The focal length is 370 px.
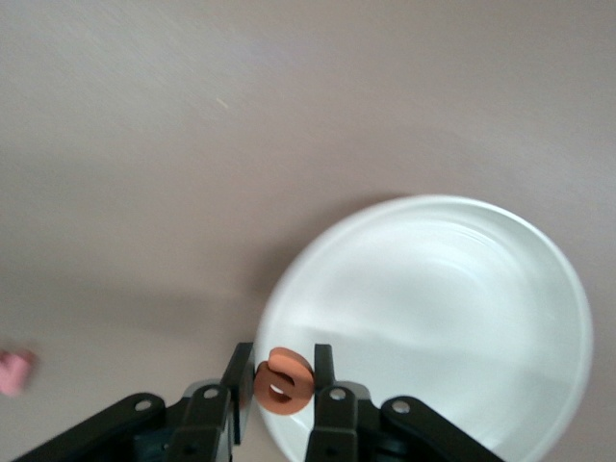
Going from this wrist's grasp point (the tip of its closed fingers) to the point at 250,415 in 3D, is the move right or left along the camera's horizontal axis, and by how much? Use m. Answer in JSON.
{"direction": "left", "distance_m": 0.028}

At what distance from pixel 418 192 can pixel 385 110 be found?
0.052 metres

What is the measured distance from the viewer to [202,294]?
8.85 inches

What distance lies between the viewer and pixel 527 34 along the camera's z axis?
215 mm

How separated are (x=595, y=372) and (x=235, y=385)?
0.258 metres

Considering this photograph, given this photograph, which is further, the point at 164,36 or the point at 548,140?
the point at 548,140

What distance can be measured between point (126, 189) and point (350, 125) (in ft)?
0.439

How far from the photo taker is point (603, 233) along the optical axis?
0.779 feet

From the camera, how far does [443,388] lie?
24.1 cm

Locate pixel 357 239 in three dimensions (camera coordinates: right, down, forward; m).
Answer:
(0.026, 0.004, 0.210)

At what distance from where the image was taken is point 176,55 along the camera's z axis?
0.203m

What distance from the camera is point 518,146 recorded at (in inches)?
8.84

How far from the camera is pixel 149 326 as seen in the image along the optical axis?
226mm

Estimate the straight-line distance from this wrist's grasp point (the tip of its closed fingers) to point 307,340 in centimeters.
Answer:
6.3

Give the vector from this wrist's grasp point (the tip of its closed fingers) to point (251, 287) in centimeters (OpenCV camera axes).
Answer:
(-2.5, -2.7, 6.2)

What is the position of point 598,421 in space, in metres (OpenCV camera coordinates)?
(0.201, 0.132, 0.258)

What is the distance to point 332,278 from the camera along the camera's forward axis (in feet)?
0.716

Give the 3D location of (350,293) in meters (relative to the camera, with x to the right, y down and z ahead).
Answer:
(0.024, 0.037, 0.225)

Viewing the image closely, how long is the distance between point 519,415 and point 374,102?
0.723 ft

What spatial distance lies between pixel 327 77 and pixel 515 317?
0.614 ft

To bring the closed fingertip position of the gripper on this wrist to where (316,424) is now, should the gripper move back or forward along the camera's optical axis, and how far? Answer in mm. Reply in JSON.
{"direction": "back", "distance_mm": 60}

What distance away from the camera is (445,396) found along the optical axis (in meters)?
0.242

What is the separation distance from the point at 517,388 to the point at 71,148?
1.015 feet
